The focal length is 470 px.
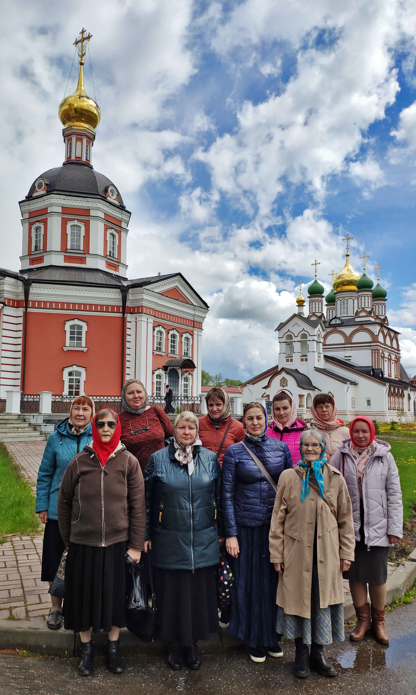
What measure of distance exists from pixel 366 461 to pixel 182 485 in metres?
1.51

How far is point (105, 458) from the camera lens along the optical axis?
3262 millimetres

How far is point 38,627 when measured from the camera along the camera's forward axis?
350 centimetres

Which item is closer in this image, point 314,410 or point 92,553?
point 92,553

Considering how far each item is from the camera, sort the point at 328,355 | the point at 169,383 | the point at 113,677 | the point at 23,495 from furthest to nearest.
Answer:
1. the point at 328,355
2. the point at 169,383
3. the point at 23,495
4. the point at 113,677

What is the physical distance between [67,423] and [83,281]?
62.8 feet

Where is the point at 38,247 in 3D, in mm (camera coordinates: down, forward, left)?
(-5078, 23609, 8607)

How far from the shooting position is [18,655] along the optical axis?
11.2ft

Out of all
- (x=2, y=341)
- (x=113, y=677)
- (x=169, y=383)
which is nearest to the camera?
(x=113, y=677)

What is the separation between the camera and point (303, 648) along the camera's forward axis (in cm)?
324

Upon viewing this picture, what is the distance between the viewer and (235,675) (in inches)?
126

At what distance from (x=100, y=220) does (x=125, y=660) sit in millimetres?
22458

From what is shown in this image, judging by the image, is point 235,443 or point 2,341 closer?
point 235,443

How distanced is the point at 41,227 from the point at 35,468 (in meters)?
16.6

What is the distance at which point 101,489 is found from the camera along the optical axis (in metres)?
3.22

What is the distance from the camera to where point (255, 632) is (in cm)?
336

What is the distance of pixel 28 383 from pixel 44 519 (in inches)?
726

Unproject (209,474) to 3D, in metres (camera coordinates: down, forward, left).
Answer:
(0.93, 3.40, -0.01)

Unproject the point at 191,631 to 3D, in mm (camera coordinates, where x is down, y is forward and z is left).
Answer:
(1976, 3238, 113)

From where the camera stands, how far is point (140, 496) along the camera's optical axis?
10.8 ft

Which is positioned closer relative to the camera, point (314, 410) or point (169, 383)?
point (314, 410)

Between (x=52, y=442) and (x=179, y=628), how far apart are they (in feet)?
5.53

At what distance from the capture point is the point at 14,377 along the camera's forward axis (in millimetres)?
20719
